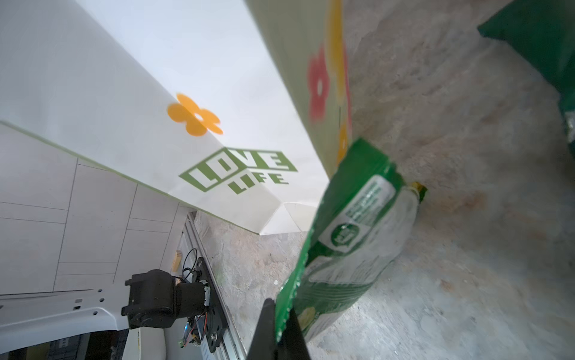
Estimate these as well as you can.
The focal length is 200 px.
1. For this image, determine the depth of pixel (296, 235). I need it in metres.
0.285 metres.
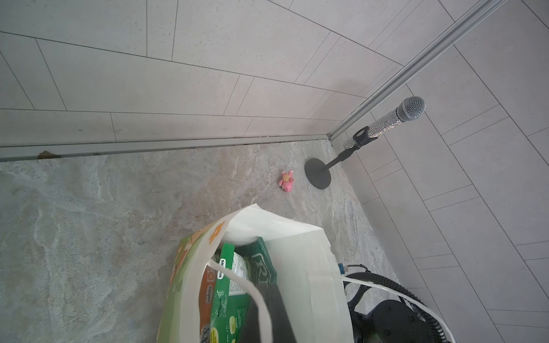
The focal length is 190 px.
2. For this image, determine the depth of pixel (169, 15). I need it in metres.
0.274 metres.
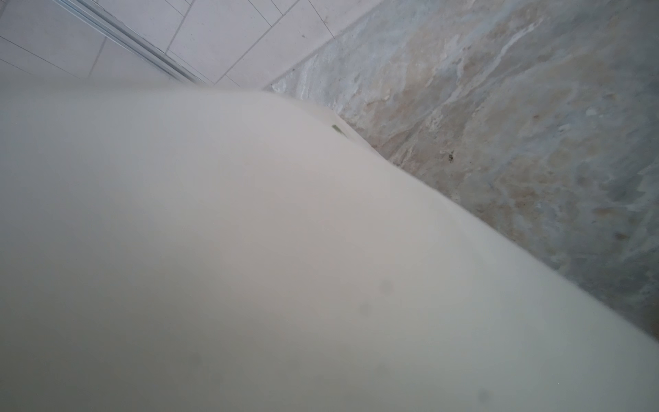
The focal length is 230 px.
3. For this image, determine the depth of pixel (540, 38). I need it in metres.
0.207 metres.
